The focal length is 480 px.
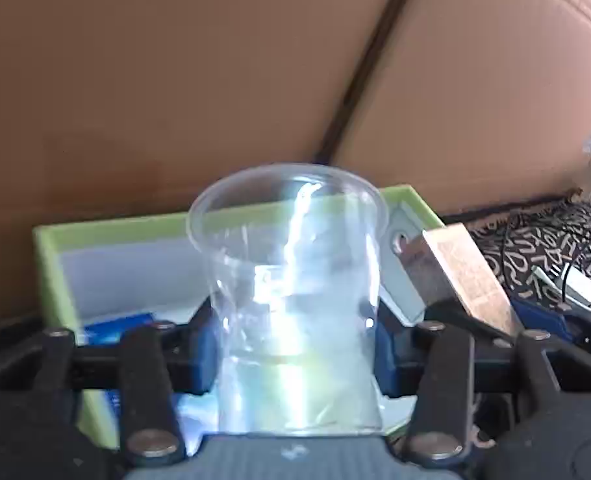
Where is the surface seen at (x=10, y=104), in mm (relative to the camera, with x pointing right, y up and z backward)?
(-129, 58, -185)

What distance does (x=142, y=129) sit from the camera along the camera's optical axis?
23.9cm

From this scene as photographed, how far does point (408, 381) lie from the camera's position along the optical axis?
0.101 meters

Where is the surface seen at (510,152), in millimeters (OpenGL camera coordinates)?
(260, 101, -534)

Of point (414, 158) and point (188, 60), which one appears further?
point (414, 158)

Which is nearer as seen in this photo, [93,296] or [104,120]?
[104,120]

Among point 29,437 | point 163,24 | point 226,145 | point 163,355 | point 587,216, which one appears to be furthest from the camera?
point 587,216

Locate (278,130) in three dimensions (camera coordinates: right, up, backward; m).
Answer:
(-0.010, 0.069, -0.298)

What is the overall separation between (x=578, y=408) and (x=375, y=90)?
28.5 cm

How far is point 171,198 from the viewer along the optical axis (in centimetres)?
28.9

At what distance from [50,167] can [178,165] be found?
7.7cm

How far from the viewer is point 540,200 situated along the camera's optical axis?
76.2cm

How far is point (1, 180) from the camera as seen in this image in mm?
209

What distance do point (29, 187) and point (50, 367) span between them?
175 millimetres

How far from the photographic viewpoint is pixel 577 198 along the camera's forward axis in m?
0.889

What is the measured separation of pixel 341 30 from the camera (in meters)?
0.264

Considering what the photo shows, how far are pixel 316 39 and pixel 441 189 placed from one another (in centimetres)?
27.4

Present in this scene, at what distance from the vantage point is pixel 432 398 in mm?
73

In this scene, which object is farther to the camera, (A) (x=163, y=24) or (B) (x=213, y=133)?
(B) (x=213, y=133)

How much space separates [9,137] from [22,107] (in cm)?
1.7

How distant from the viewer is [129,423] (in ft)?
0.219

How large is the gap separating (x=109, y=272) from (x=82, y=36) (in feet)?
0.442

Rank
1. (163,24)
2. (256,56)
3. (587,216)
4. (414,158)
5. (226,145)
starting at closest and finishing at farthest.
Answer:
(163,24)
(256,56)
(226,145)
(414,158)
(587,216)
